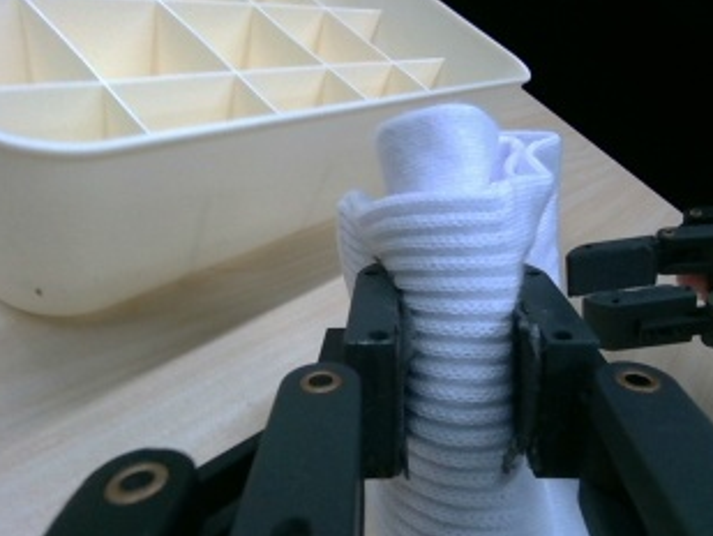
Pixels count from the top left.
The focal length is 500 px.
1. Quick one: depth of the box near [128, 197]?
Close to 13.9 cm.
2. Say the depth of the point at [14, 486].
The camera is 14.2 cm from the point at [14, 486].
3. So how far away from us is the point at [271, 149] in this picture?
About 16.6 cm from the camera.
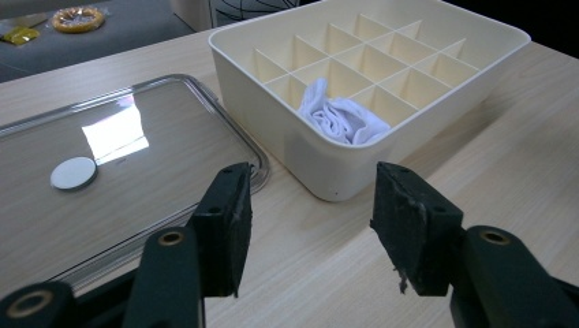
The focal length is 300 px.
4. Quick one: depth of the point at [339, 108]?
Close to 22.5 cm.
5. Say the depth of the white crumpled cloth near [342, 118].
The camera is 22.1 cm from the white crumpled cloth near [342, 118].
6. So how far away from us is the point at [209, 246] in this picture?
About 7.2 cm from the camera.
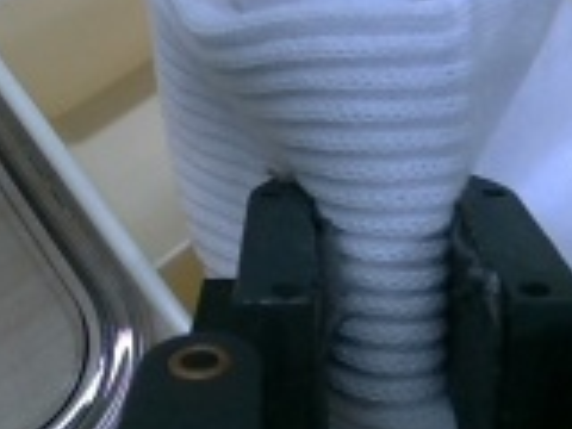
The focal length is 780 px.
7. Quick one: depth of the point at [420, 252]?
Close to 9.2 cm.
8. Say the depth of the point at [94, 423].
The camera is 16.9 cm from the point at [94, 423].
9. So how far away from us is the point at [566, 409] in this picture?
About 7.5 cm from the camera.
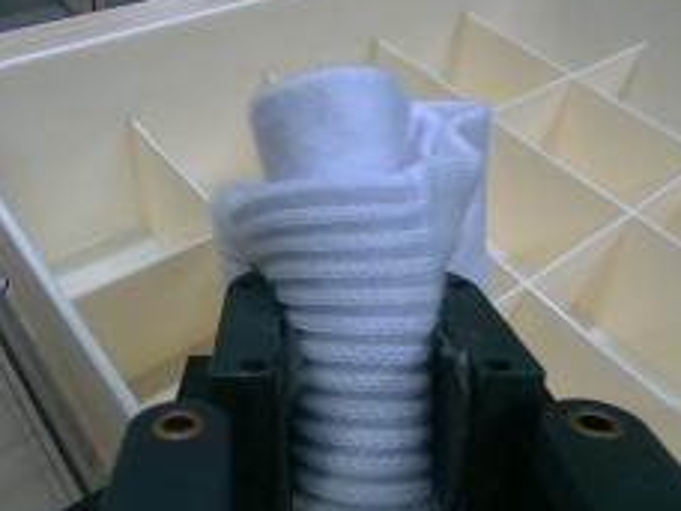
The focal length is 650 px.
10. Quick one: depth of the point at [64, 171]?
Close to 20.8 cm.
11. Say the depth of the point at [595, 16].
The camera is 31.0 cm from the point at [595, 16].
12. So how far away from us is the point at [198, 201] in this picture?
About 19.7 cm from the camera.
